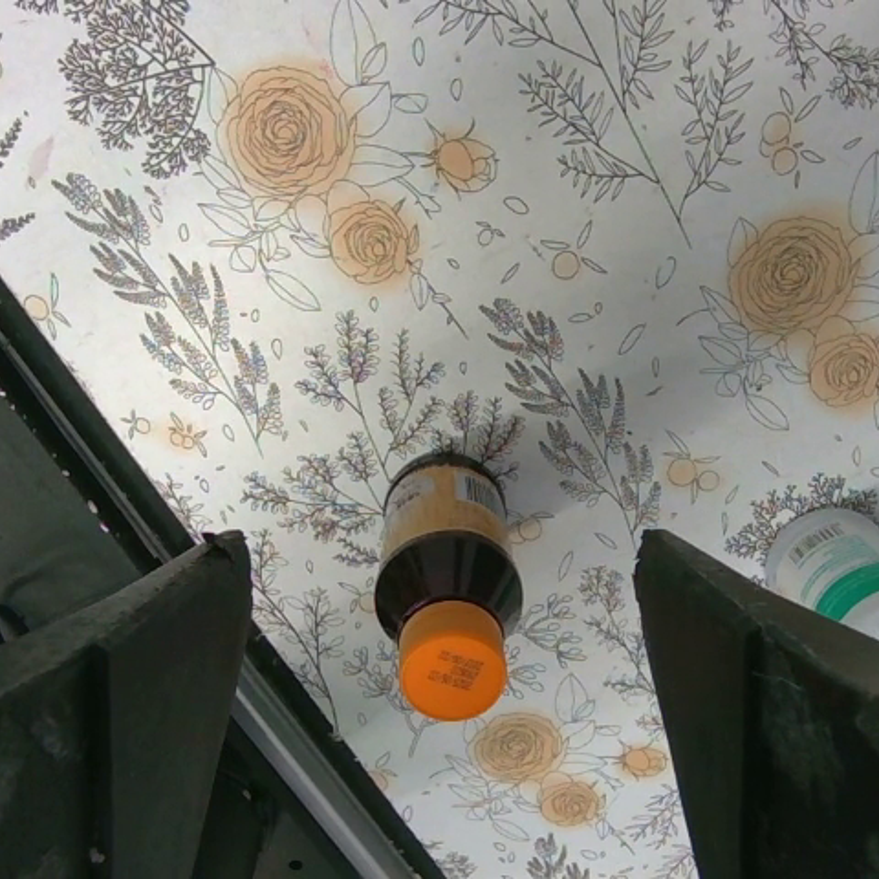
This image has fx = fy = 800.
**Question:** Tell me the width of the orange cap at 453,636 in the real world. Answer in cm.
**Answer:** 2.7

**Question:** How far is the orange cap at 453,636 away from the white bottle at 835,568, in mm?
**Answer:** 146

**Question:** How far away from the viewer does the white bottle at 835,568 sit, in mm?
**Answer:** 269

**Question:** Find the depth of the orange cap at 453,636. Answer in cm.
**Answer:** 20.3

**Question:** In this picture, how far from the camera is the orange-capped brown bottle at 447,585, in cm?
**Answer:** 21.9

